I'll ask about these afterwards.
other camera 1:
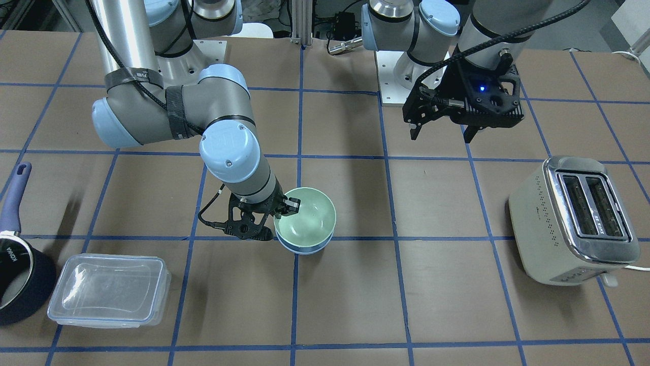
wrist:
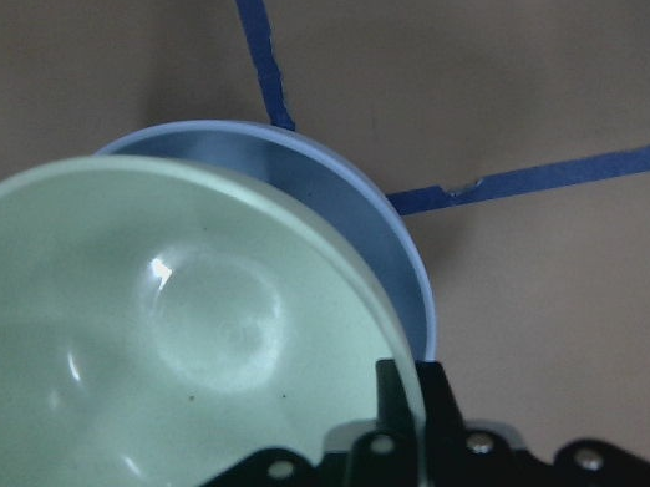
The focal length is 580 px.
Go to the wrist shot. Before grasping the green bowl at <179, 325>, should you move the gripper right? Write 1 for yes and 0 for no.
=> 0
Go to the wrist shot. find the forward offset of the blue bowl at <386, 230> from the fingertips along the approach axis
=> 6.0 cm.
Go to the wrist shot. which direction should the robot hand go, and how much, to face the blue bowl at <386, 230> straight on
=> Left 0.5 cm, up 3.5 cm.
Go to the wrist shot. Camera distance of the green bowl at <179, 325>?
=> 20.2 cm.
